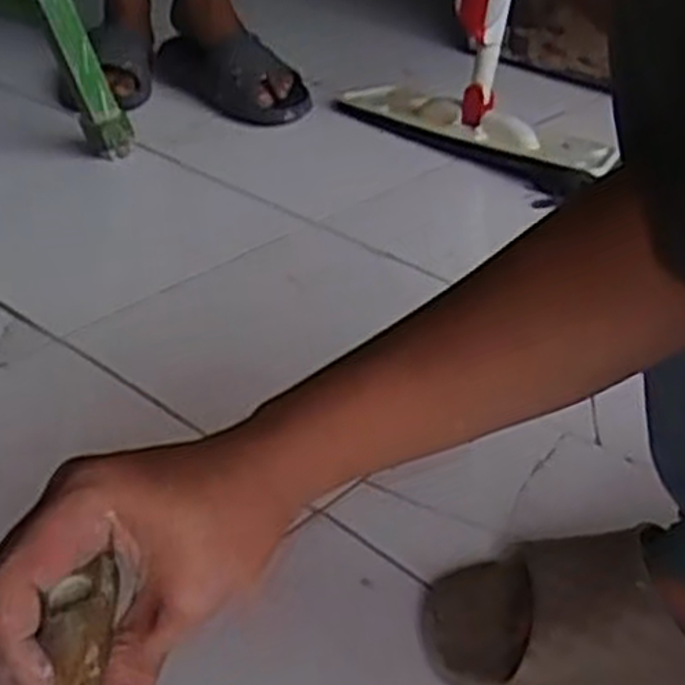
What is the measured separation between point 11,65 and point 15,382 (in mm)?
754

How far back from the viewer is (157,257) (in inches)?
46.55

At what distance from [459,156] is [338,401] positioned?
0.847m

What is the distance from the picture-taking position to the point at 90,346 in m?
0.845

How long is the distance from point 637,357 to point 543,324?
5.1 cm

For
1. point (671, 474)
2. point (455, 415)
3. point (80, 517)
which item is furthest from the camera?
point (671, 474)

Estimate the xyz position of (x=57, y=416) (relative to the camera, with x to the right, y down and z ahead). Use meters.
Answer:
(-0.212, 0.055, 0.771)

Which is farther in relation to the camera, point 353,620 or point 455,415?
point 353,620

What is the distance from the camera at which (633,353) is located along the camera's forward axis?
0.434 meters

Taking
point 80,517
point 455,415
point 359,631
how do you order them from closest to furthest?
point 80,517, point 455,415, point 359,631

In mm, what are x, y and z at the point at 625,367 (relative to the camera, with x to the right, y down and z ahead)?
(124, 11, 437)

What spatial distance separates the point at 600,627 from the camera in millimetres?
532

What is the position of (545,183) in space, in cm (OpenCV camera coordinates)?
(22.8, -17.9, 112.0)

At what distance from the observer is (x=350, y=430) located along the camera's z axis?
0.398 meters

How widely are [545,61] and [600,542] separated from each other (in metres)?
1.095

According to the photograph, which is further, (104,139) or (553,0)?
(553,0)

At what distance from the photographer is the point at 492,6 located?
117.8cm

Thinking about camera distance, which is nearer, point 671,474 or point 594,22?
point 671,474

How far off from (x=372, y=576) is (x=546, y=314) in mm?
274

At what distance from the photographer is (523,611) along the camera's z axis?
22.84 inches

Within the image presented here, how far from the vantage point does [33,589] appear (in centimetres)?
34.4

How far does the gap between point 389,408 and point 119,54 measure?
3.361 feet

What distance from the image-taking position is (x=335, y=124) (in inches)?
49.09
